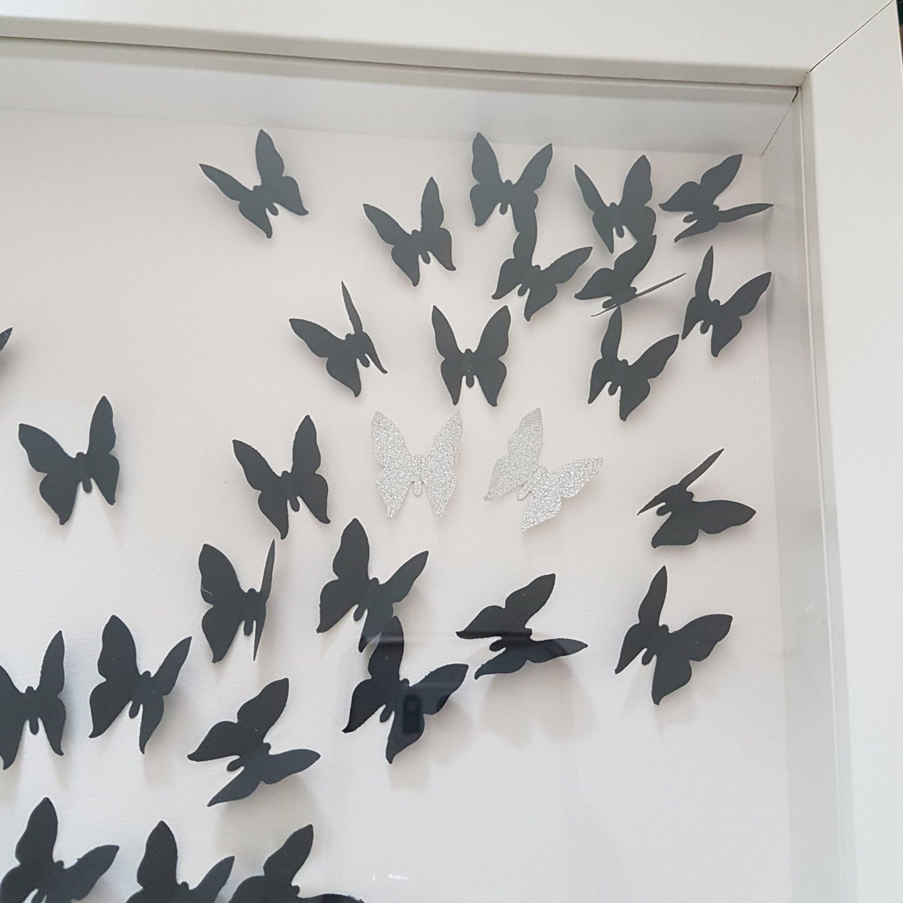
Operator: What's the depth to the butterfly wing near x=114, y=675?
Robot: About 25.7 cm from the camera.
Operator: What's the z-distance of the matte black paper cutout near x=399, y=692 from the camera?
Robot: It's 26.2 cm away.
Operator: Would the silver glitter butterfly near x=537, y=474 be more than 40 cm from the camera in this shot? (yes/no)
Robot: no
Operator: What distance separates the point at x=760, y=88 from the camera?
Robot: The point at x=760, y=88 sits about 27.3 cm away.
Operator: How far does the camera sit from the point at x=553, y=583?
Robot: Somewhere near 26.8 cm.
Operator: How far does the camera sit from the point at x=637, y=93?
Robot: 27.3 cm, roughly.
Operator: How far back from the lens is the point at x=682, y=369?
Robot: Somewhere near 27.9 cm.
